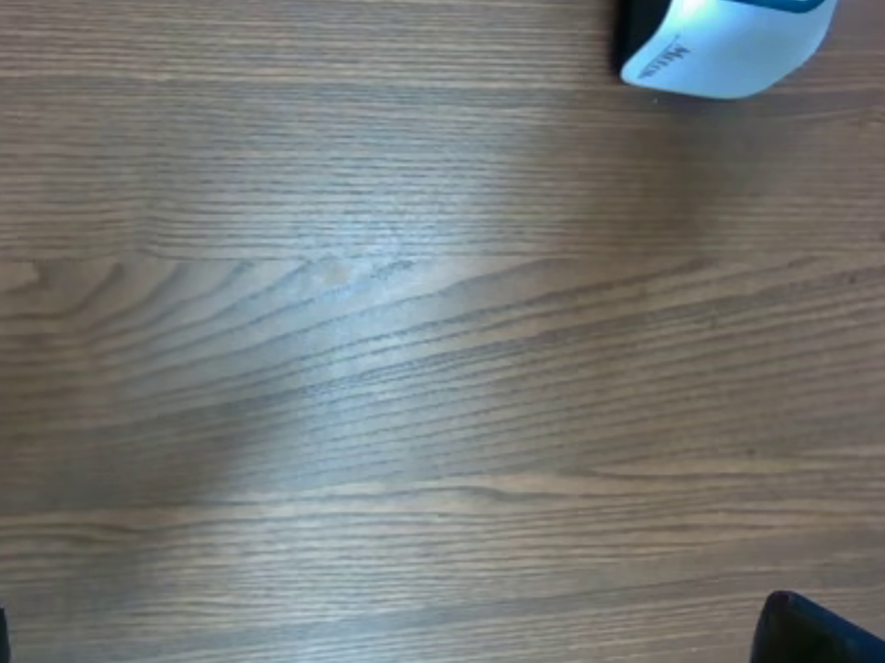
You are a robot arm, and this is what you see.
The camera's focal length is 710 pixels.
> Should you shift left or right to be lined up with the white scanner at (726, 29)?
Right.
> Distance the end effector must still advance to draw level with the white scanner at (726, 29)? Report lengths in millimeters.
314 millimeters.
